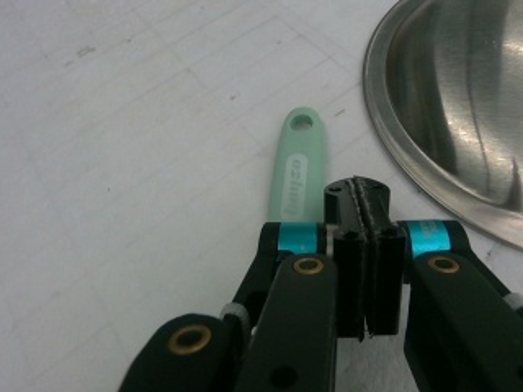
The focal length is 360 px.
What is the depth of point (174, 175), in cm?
12.4
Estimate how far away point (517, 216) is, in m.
0.101
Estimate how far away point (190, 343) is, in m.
0.052
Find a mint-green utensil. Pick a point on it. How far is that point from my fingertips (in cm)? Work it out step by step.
Where the fingertips would meet: at (344, 216), depth ≈ 11.2 cm
Mint-green utensil: at (299, 167), depth ≈ 11.7 cm
Ahead = object depth − fingertip depth = 11.7 − 11.2 = 0.5 cm
Right of the fingertips ≈ -1.4 cm
Down from the fingertips ≈ -1.6 cm
Distance = √(ahead² + right² + down²) = √(0.5² + (-1.4)² + (-1.6)²) = 2.2 cm
